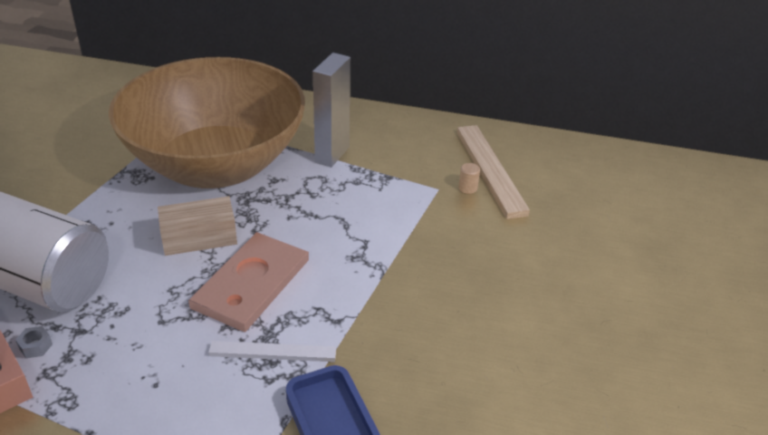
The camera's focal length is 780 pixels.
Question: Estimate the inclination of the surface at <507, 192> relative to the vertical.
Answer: 90°

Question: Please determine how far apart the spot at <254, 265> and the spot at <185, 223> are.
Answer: 0.065 m

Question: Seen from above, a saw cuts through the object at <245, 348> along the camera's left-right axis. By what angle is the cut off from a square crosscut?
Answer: 90°

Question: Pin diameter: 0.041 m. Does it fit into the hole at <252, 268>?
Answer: no

